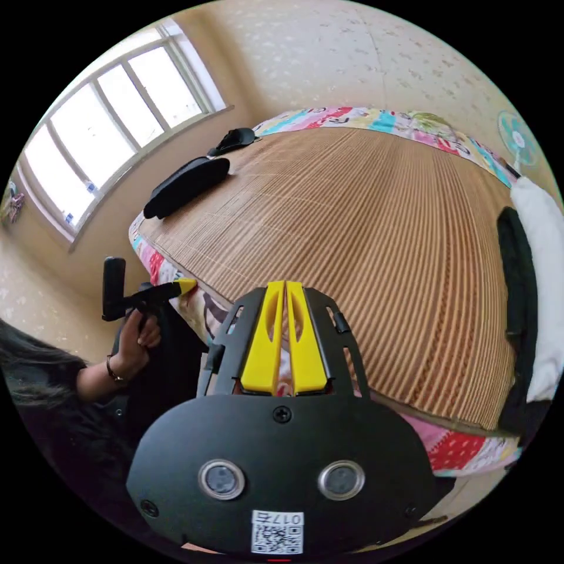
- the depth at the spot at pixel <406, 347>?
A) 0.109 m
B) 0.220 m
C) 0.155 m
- C
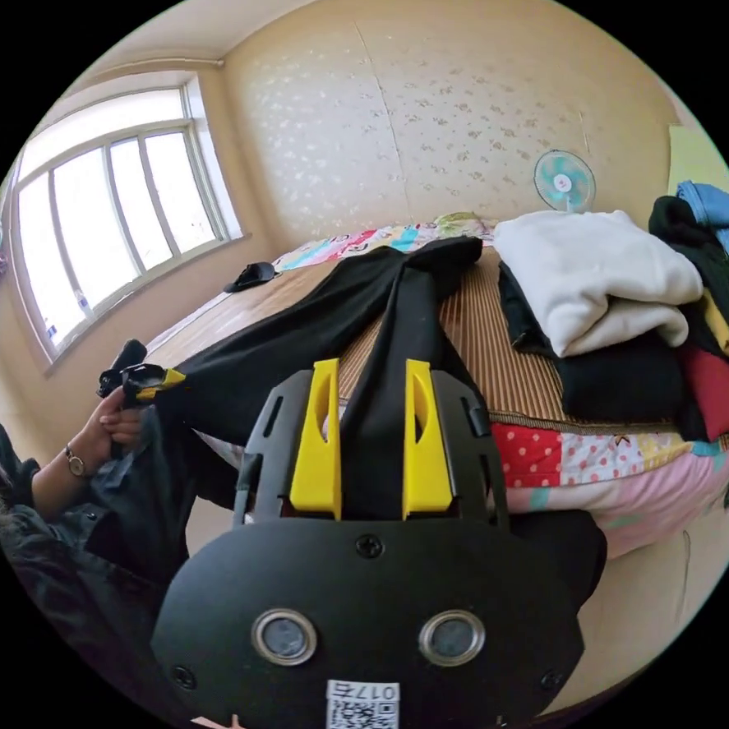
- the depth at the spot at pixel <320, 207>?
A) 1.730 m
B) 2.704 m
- A
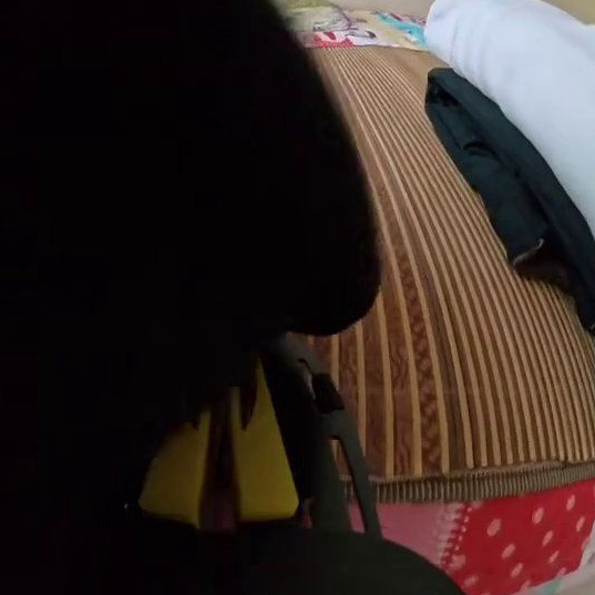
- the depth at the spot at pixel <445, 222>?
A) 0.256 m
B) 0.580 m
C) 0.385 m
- A
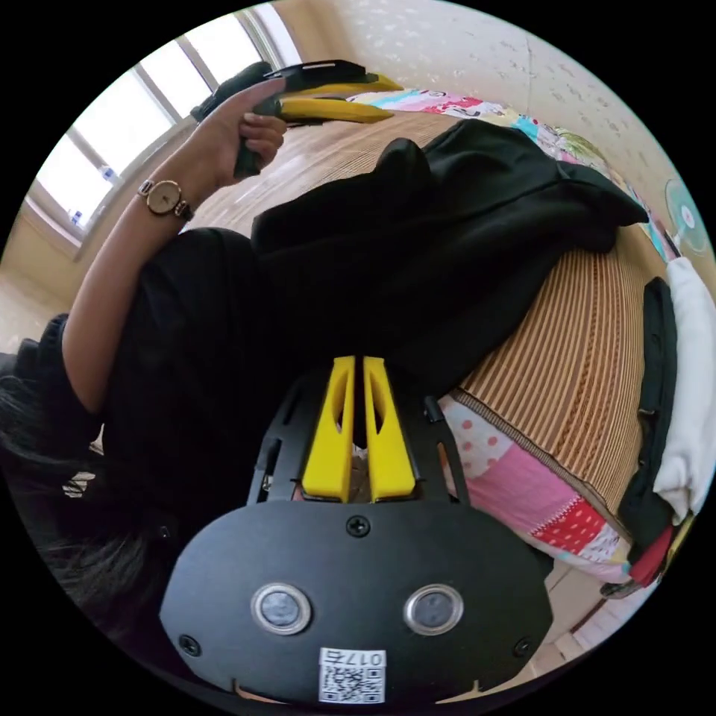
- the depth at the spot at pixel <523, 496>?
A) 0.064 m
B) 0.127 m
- B
